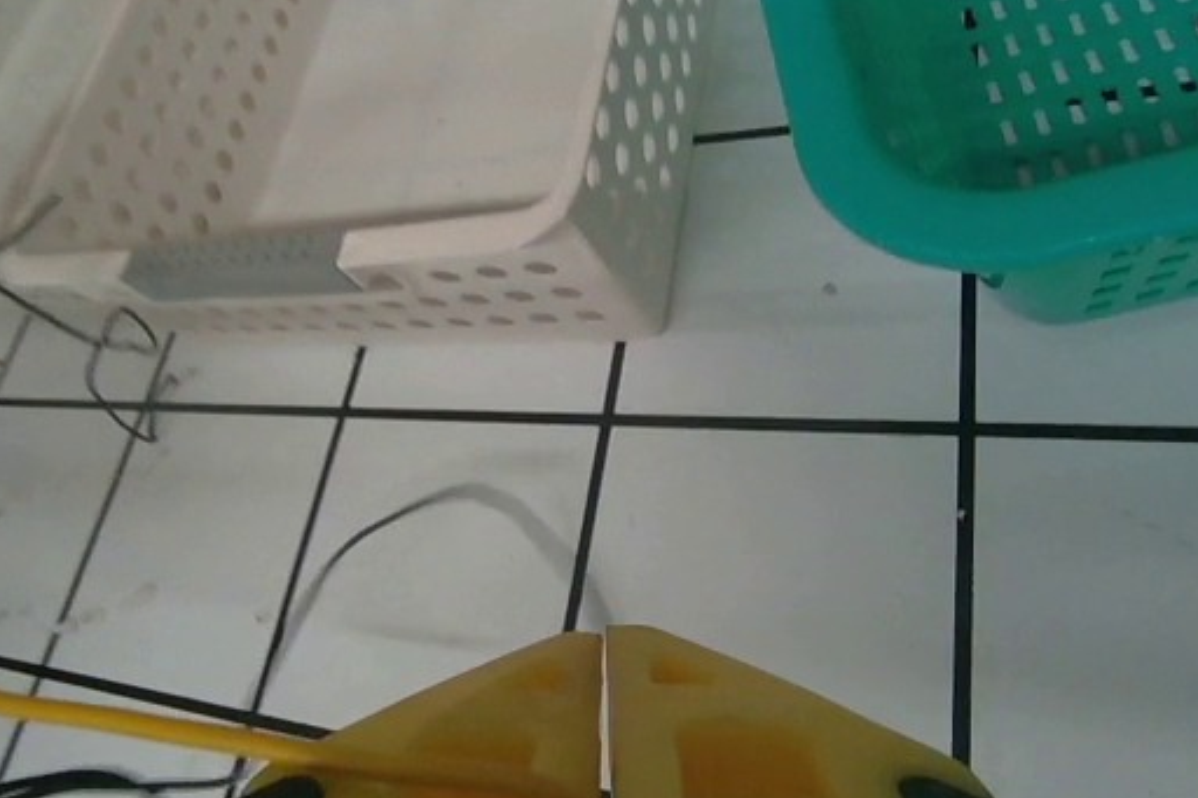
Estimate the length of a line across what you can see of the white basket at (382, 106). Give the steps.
True size ≈ 21.4 cm
Edges: (101, 53), (705, 53)
Apparent size = 705 − 101 = 604 px
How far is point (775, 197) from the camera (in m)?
0.286
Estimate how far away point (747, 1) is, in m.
0.326
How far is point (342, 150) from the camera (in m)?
0.377
